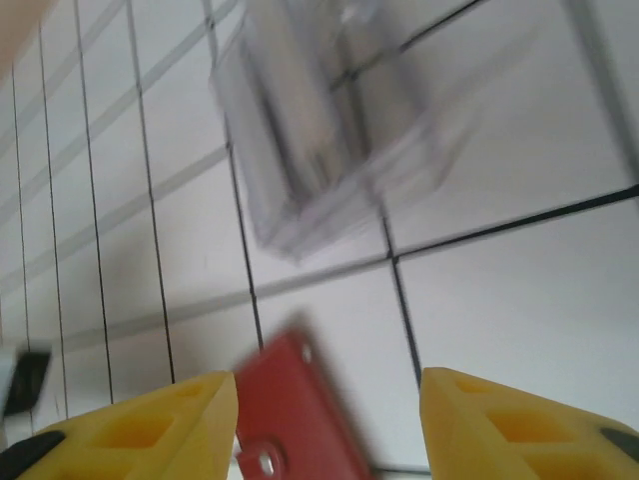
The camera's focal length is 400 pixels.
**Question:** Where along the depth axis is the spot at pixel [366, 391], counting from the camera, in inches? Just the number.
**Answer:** 7.9

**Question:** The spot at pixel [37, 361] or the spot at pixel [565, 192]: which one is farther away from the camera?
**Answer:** spot at pixel [37, 361]

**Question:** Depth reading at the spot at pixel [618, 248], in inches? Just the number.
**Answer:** 5.6

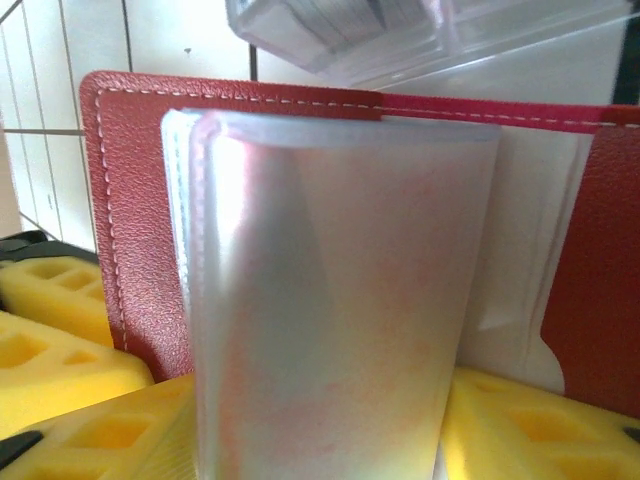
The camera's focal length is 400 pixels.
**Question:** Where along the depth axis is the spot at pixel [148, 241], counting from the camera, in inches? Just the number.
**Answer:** 3.4

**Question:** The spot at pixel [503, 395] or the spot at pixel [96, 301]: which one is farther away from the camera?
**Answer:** spot at pixel [96, 301]

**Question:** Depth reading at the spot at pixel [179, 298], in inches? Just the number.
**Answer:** 3.5

